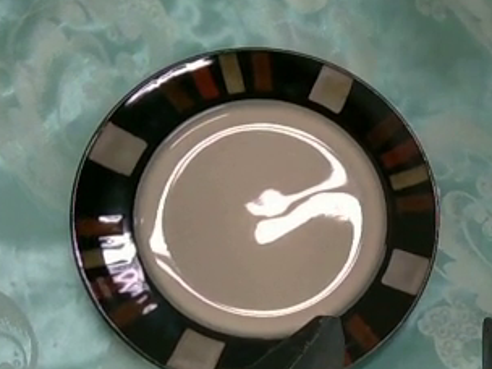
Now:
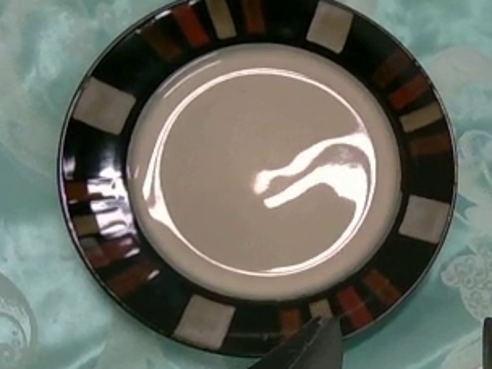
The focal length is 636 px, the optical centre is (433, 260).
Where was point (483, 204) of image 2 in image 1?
[461, 260]
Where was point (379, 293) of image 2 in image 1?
[360, 339]
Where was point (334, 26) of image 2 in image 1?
[335, 89]
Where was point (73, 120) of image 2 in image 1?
[89, 160]
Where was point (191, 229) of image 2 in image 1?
[189, 268]
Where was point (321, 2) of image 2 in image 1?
[324, 66]
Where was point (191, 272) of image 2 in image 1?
[186, 308]
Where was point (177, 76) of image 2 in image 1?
[187, 125]
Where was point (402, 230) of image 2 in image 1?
[384, 281]
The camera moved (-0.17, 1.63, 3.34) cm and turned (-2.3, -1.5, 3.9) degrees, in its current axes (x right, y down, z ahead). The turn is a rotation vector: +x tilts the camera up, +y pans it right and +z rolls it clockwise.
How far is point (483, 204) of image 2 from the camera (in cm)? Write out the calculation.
Match in image 1: (461, 260)
Lens distortion: small
Without the rotation = (461, 260) rotated by (2.3, 1.5, -3.9) degrees = (477, 232)
Disparity in y = 232 - 204 = 28 px
Pixels from centre = 232 - 260 = -28 px
Depth = (focal length · move down - pixels from centre · move ahead) / disparity = (636 · 1.63 - (-28) · 3.34) / 28 = (1036.68 - (-93.52)) / 28 = 1130.2 / 28 = 40.4 cm
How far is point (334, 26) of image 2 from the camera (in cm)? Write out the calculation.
Match in image 1: (335, 89)
Lens distortion: small
Without the rotation = (335, 89) rotated by (2.3, 1.5, -3.9) degrees = (339, 69)
Disparity in y = 69 - 26 = 43 px
Pixels from centre = 69 - 260 = -191 px
Depth = (focal length · move down - pixels from centre · move ahead) / disparity = (636 · 1.63 - (-191) · 3.34) / 43 = (1036.68 - (-637.94)) / 43 = 1674.62 / 43 = 38.9 cm
